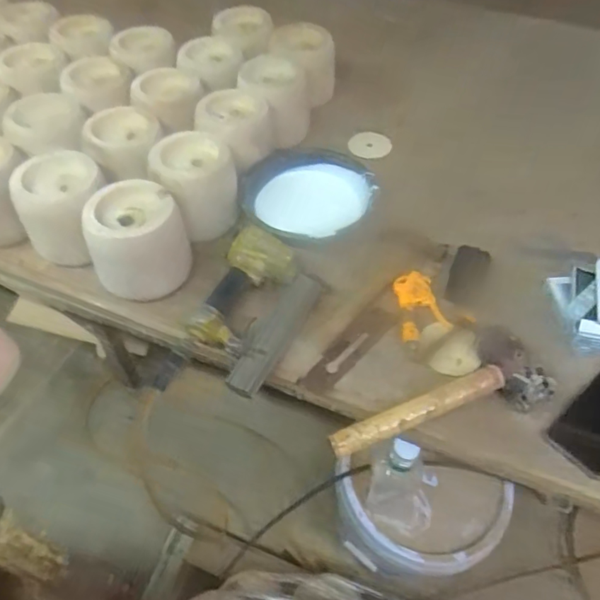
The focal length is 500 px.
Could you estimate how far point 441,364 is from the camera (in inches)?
26.87

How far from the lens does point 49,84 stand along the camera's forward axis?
874 mm

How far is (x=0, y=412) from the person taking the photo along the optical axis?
4.163ft

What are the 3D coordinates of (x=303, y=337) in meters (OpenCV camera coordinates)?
(0.005, 0.052, 0.699)

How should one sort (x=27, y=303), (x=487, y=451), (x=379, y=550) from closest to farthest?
(x=487, y=451), (x=379, y=550), (x=27, y=303)

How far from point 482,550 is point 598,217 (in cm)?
57.6

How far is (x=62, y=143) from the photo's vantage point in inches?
29.97

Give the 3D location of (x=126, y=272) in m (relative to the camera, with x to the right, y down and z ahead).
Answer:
(-0.237, -0.037, 0.685)

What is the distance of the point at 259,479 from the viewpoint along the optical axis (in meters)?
1.194

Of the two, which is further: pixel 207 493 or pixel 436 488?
pixel 207 493

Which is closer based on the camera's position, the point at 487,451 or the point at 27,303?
the point at 487,451

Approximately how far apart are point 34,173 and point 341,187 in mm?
465

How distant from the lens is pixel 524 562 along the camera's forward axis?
3.546 ft

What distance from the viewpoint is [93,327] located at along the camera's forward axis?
1179 mm

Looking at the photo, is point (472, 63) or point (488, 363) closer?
point (488, 363)

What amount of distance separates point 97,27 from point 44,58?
0.406 ft

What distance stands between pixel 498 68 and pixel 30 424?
149.2 cm

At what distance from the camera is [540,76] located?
1296mm

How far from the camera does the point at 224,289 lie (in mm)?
702

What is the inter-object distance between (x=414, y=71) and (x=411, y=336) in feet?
3.261

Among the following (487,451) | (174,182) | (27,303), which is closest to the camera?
(487,451)

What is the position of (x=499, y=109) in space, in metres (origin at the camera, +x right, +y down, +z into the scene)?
(0.535, -0.512, 1.347)

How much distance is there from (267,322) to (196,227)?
0.188 meters
